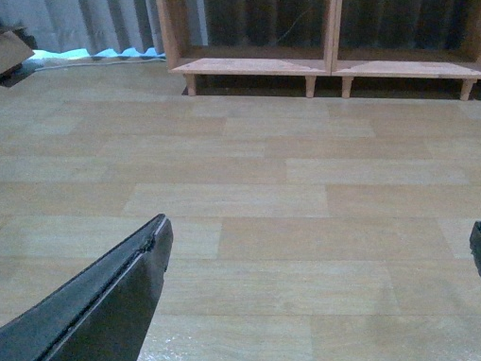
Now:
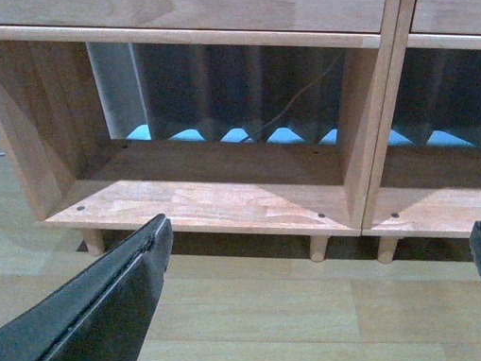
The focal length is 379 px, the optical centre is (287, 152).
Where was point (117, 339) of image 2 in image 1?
on the gripper
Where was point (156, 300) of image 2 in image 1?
on the gripper
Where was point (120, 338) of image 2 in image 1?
on the gripper
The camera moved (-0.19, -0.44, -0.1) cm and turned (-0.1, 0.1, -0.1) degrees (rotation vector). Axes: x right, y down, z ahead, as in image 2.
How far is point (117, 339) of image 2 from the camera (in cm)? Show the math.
Same point in image 1: it moves with the camera, so can't triangulate
Depth by eye ~ 7.7 cm
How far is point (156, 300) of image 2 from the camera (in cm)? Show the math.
Same point in image 1: it moves with the camera, so can't triangulate
Depth by eye ~ 9.2 cm
